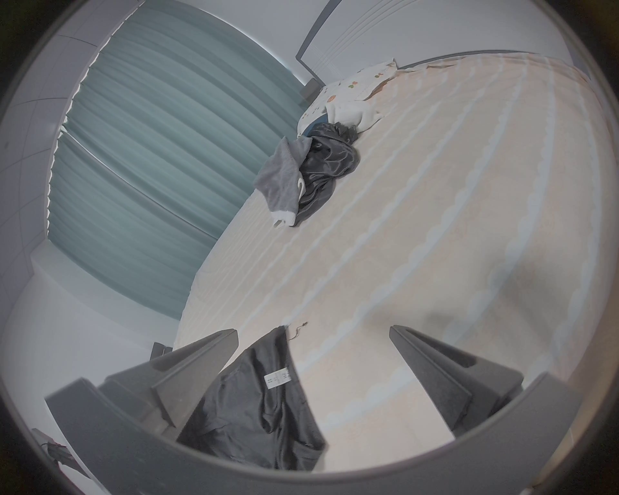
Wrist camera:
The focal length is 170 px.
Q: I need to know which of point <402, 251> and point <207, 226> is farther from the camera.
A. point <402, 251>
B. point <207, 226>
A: B
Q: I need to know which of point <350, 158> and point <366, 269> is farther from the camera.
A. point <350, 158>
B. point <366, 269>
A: A
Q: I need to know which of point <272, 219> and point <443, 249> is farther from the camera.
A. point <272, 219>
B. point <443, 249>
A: A
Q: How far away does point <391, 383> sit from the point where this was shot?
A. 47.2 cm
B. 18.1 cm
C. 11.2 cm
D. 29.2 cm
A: C
